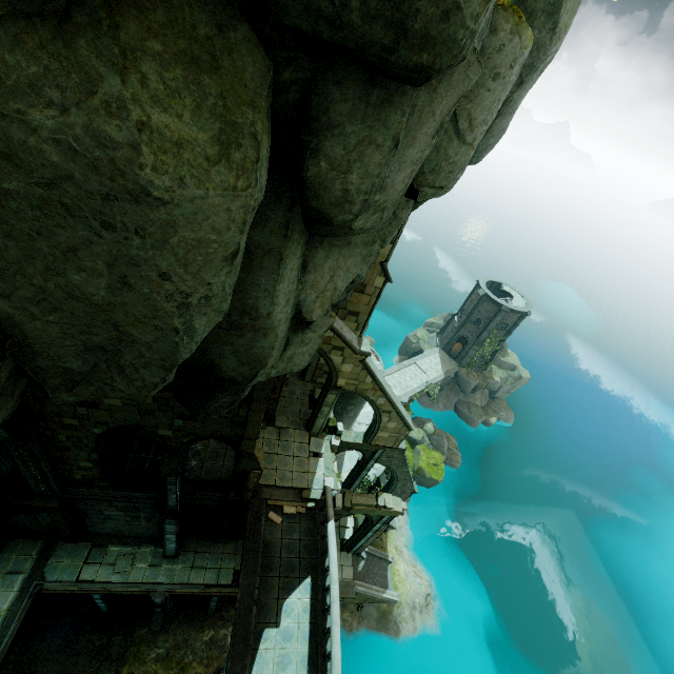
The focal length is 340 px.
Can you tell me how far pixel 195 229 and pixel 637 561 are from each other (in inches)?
2268

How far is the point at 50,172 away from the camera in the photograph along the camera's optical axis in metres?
2.73

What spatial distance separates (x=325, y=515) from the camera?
635 inches

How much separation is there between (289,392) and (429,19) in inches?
836

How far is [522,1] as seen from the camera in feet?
20.3

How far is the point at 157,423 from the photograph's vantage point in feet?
41.7

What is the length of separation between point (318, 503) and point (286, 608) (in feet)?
15.1

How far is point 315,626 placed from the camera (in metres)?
14.0

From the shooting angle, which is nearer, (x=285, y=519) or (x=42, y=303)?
(x=42, y=303)

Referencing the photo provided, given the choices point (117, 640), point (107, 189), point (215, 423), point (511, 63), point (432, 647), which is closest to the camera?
point (107, 189)

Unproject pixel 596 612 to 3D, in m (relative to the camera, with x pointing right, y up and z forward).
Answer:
(28.26, -29.98, 36.69)

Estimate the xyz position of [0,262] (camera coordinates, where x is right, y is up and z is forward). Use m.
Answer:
(-3.45, 0.76, 3.46)

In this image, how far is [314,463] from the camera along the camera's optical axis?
19.3m

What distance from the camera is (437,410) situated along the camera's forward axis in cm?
4434

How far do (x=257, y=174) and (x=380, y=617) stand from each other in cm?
3194

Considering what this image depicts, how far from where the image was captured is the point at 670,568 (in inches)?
1510

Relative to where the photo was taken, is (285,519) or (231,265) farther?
(285,519)

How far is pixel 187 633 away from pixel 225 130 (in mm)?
29304

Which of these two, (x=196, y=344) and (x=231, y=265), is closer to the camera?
(x=231, y=265)

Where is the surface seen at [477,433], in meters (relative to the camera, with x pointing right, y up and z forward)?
(19.26, -13.20, 46.16)

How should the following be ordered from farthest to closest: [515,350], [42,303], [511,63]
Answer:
[515,350], [511,63], [42,303]

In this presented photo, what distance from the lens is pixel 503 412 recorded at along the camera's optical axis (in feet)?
151

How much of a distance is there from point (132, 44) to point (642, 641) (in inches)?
2218
